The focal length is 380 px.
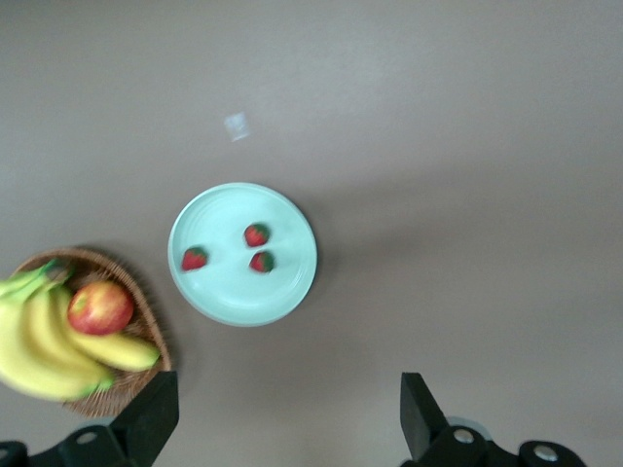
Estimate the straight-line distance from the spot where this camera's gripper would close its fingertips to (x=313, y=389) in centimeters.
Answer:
45.4

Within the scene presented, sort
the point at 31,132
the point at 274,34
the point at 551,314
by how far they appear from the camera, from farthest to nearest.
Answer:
the point at 551,314 > the point at 31,132 > the point at 274,34

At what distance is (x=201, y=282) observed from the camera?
1.740ft

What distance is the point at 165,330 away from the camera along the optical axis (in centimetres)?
56.8

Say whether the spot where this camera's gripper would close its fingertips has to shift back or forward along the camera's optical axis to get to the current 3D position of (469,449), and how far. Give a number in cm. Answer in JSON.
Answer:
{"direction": "back", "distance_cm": 6.6}

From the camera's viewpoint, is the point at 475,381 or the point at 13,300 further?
the point at 475,381

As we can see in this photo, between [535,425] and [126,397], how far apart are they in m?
0.64

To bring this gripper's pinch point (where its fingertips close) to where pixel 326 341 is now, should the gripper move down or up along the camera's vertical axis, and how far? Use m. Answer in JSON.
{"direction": "down", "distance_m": 0.093}

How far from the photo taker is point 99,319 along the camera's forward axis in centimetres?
49.2

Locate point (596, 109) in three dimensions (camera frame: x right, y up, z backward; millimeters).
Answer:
(345, 157, -458)

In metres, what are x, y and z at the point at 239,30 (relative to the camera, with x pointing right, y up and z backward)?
(-0.090, 0.250, -0.452)

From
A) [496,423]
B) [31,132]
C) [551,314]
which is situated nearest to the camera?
[31,132]

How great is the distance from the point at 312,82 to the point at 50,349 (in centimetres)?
48.6

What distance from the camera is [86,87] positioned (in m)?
0.48

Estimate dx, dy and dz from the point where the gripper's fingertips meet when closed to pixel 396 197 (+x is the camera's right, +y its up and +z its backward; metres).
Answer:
(0.119, 0.115, -0.334)

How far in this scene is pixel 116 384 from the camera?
58.1 centimetres

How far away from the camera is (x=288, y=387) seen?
58.5cm

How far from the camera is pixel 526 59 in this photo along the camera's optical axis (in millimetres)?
446

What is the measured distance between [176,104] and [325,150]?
0.651 ft

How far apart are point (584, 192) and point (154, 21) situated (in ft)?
1.91

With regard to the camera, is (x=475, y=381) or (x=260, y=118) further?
(x=475, y=381)

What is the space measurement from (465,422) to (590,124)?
17.98 inches

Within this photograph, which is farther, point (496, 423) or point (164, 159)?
point (496, 423)

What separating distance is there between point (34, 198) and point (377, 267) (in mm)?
486

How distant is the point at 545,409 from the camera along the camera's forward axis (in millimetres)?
575

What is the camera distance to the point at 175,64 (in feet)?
1.53

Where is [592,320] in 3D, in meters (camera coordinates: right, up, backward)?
(0.396, -0.118, -0.533)
